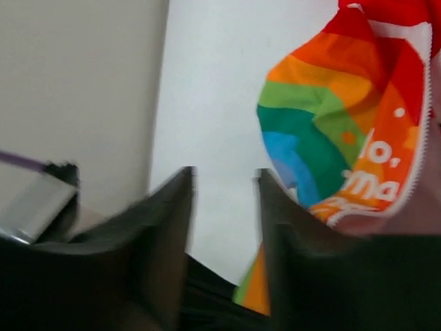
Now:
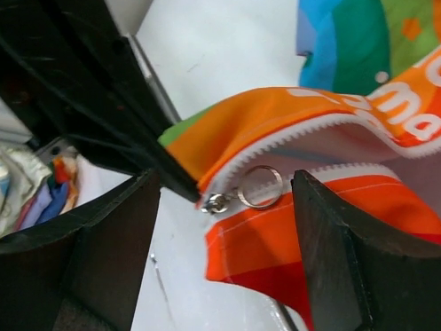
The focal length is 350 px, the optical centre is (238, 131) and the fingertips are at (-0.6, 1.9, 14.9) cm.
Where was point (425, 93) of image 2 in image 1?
[376, 170]
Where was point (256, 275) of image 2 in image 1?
out of view
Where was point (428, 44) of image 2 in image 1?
[362, 141]
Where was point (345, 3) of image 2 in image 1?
[299, 141]
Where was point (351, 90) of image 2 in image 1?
[331, 190]
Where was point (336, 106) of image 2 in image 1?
[328, 211]
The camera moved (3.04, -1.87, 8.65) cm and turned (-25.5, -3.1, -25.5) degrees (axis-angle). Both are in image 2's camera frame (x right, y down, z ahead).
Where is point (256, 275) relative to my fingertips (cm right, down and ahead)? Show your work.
Match in image 1: out of view, so can't triangulate
Estimated depth: about 16.0 cm
Right of the camera = (x - centre x) * depth / focal length = (256 - 238) * 16.0 / 350 = 0.8 cm
Down from the camera = (y - centre y) * depth / focal length = (275 - 131) * 16.0 / 350 = 6.6 cm
Offset = (right, down, depth) - fingertips = (0.8, 6.6, 16.0) - (-0.6, 1.9, 14.9) = (1.4, 4.7, 1.1) cm
Between the fingers? no
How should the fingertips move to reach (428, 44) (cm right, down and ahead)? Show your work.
Match in image 1: (362, 141)
Lens distortion: small
With the camera's turn undone = (362, 141) rotated by (25.5, 3.1, 25.5) degrees = (409, 45)
Disparity in x = 409 - 428 = -19 px
Pixels from centre = 409 - 238 = 171 px
Depth = (focal length * move right - pixels from centre * move ahead) / disparity = (350 * 3.04 - 171 * 8.65) / (-19) = (1064 - 1479.15) / (-19) = -415.15 / (-19) = 21.8 cm
Right of the camera = (x - centre x) * depth / focal length = (428 - 238) * 21.8 / 350 = 11.8 cm
Down from the camera = (y - centre y) * depth / focal length = (44 - 131) * 21.8 / 350 = -5.4 cm
Offset = (right, down, depth) - fingertips = (11.8, -5.4, 21.8) - (-0.6, 1.9, 14.9) = (12.4, -7.3, 6.9) cm
Between the fingers? no
